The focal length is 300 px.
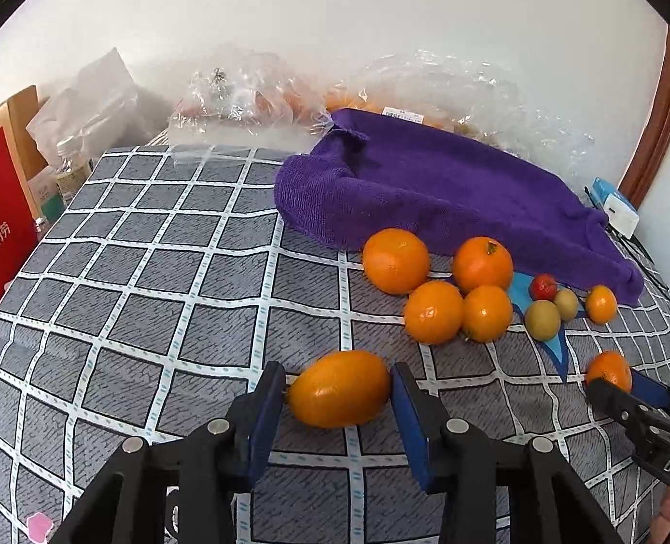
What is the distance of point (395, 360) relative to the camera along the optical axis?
0.139 meters

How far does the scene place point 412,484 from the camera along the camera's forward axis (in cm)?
9.4

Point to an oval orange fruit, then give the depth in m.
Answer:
(339, 388), 0.098 m

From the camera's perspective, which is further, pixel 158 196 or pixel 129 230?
pixel 158 196

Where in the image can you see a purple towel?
[438,195]

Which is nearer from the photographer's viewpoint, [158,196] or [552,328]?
[552,328]

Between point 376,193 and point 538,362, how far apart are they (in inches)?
5.77

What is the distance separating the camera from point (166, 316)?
0.137m

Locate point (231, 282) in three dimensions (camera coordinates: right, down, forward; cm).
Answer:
(-5.8, 0.6, 15.9)

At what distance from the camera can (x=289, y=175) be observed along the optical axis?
0.559 feet

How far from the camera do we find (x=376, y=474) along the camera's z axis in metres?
0.096

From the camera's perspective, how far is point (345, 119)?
0.957 feet

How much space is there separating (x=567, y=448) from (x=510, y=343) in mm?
78

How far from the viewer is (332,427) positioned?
0.329 feet

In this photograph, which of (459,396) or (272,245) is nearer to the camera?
(459,396)

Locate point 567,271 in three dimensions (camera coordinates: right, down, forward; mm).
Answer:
(203, -5, 201)

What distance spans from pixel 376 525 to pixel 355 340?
0.088m

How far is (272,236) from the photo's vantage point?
7.32 inches

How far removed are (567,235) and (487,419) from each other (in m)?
0.280
